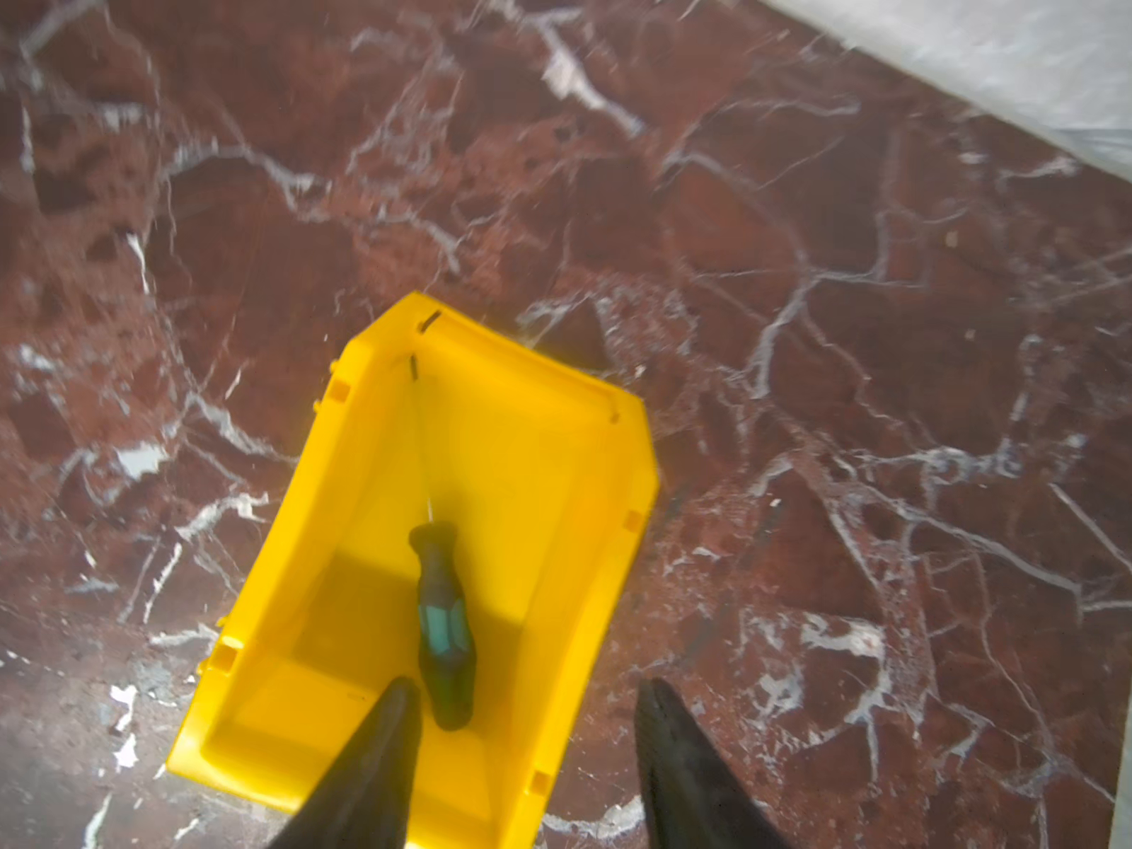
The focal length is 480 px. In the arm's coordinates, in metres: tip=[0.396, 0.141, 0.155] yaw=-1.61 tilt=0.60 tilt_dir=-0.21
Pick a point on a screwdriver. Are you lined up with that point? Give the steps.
Screwdriver: pixel (442, 624)
Going straight down, the gripper lands at: (484, 571)
Error right in the picture ≈ -0.019 m
Error up in the picture ≈ -0.017 m
Picture right, in the arm's axes = (cos(yaw), sin(yaw)) = (cos(-1.61), sin(-1.61)) = (-0.039, -0.999)
Picture up, in the arm's axes = (-sin(yaw), cos(yaw)) = (0.999, -0.039)
Move = error right × picture right + error up × picture up = -0.019 × (-0.039, -0.999) + (-0.017) × (0.999, -0.039) = (-0.016, 0.020) m
Target = tip + move = (0.396, 0.141) + (-0.016, 0.020) = (0.380, 0.161) m
Distance to move = √((-0.016)² + 0.020²) = 0.026 m
Lined up (within 0.02 m)? 0.026 ≥ 0.02, so no
